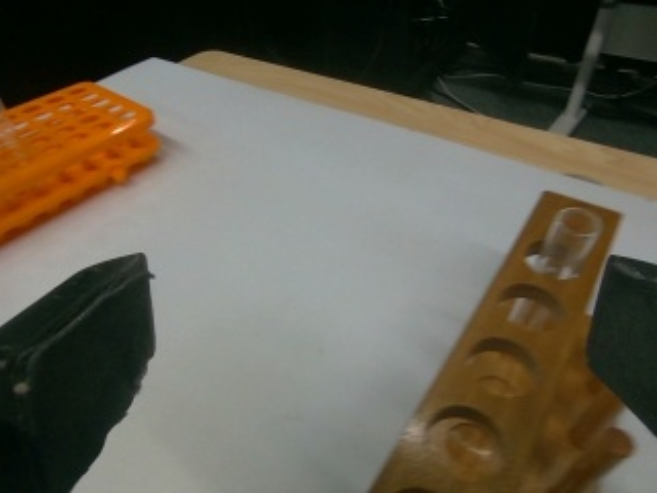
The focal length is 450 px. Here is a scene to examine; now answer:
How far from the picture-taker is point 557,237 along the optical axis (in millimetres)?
166

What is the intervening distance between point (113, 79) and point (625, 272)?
0.623 m

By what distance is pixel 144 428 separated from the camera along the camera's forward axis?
22.9 centimetres

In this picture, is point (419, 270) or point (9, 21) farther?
point (9, 21)

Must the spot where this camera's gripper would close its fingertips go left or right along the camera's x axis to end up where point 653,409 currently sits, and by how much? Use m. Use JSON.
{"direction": "right", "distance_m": 0.045}

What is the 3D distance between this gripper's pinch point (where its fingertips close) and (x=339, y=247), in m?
0.204

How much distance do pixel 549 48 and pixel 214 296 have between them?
204.8cm

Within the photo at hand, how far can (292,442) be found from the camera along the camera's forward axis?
22.0 centimetres

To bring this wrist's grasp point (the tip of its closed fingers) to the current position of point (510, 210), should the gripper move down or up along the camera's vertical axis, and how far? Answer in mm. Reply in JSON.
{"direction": "up", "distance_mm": 33}

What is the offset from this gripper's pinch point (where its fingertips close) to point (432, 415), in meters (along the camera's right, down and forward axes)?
(0.024, 0.046, 0.025)

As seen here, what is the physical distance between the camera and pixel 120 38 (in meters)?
1.160

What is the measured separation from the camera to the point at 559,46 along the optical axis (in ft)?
6.022

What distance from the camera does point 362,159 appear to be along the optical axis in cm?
39.6

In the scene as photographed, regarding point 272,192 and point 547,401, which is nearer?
point 547,401

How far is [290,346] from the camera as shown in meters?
0.260

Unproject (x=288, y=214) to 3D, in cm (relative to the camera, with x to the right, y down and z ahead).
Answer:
(-3.1, -2.5, 34.7)

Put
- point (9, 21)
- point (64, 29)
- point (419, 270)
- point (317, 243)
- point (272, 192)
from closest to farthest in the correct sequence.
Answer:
1. point (419, 270)
2. point (317, 243)
3. point (272, 192)
4. point (9, 21)
5. point (64, 29)

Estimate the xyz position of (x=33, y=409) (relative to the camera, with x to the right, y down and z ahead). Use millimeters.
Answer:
(-37, 21, 55)

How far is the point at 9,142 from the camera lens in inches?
12.70

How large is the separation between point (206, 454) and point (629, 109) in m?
1.923

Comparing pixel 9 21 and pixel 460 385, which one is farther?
pixel 9 21

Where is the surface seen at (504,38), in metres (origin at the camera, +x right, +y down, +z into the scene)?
(0.651, -0.773, 1.651)

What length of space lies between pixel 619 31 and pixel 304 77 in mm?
1305

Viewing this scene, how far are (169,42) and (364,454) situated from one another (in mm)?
1404

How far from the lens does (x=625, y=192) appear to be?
1.124ft

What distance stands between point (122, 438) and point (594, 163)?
42.7cm

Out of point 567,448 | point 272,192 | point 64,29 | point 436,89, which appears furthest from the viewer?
point 436,89
